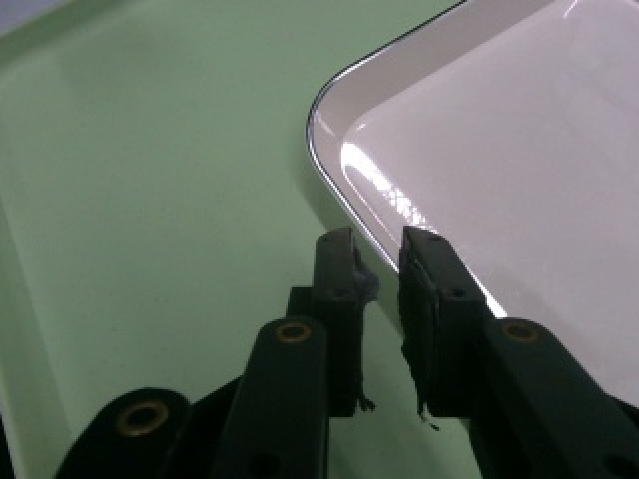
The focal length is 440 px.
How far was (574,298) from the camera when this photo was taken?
12.5 centimetres

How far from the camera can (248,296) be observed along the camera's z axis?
14.5 cm

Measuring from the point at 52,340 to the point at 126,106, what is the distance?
0.323 feet

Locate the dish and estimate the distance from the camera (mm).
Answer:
(600, 200), 135 mm

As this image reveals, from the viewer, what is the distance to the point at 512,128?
5.92 inches

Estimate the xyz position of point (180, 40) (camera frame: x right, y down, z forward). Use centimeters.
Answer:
(-6.2, -9.0, 19.8)

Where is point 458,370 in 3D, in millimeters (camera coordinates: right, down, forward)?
(24, 23, 74)

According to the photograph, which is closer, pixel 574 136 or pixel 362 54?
pixel 574 136

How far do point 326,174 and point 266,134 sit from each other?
3.4 cm

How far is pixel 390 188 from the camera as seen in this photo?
150mm

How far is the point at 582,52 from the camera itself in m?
0.157

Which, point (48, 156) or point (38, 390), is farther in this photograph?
point (48, 156)

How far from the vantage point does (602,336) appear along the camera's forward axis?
0.393 feet

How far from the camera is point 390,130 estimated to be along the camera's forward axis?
0.160 m

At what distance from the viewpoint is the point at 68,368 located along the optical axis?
146mm

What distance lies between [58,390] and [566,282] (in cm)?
16.3

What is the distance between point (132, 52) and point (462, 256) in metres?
0.171

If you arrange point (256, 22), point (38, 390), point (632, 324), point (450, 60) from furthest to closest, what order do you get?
point (256, 22) → point (450, 60) → point (38, 390) → point (632, 324)
